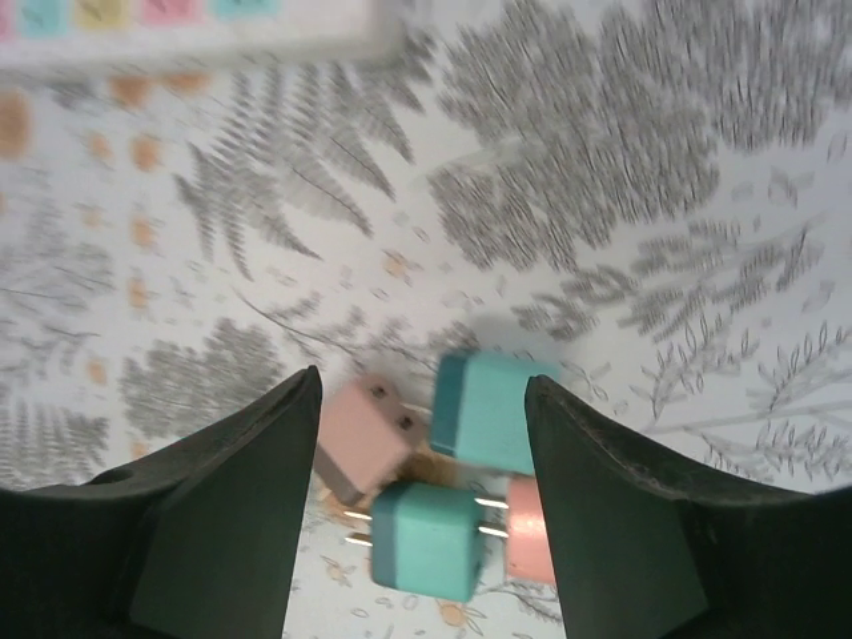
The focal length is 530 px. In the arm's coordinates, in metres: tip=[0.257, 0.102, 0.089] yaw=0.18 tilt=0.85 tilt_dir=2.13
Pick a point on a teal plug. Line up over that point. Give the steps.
Teal plug: pixel (477, 406)
Spot straight below the gripper: (484, 353)
Gap right in the image ≈ 0.000 m
Gap up in the image ≈ -0.019 m
Image right, in the arm's axes = (cos(yaw), sin(yaw)) = (cos(0.18), sin(0.18)) = (0.984, 0.179)
Image up, in the arm's axes = (-sin(yaw), cos(yaw)) = (-0.179, 0.984)
Move = gap right × image right + gap up × image up = 0.000 × (0.984, 0.179) + (-0.019) × (-0.179, 0.984) = (0.003, -0.019) m
Goal = tip + move = (0.257, 0.102) + (0.003, -0.019) = (0.260, 0.083) m
Length of the move = √(0.003² + (-0.019)²) = 0.019 m
Lined up already (within 0.02 m)? 0.019 < 0.02, so yes
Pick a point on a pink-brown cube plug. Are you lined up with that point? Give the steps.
Pink-brown cube plug: pixel (370, 433)
Spot straight below the gripper: (484, 353)
Gap right in the image ≈ -0.047 m
Gap up in the image ≈ -0.035 m
Image right, in the arm's axes = (cos(yaw), sin(yaw)) = (cos(0.18), sin(0.18)) = (0.984, 0.179)
Image up, in the arm's axes = (-sin(yaw), cos(yaw)) = (-0.179, 0.984)
Move = gap right × image right + gap up × image up = -0.047 × (0.984, 0.179) + (-0.035) × (-0.179, 0.984) = (-0.040, -0.043) m
Goal = tip + move = (0.257, 0.102) + (-0.040, -0.043) = (0.217, 0.059) m
Length of the move = √((-0.040)² + (-0.043)²) = 0.059 m
Lined up (within 0.02 m)? 0.059 ≥ 0.02, so no
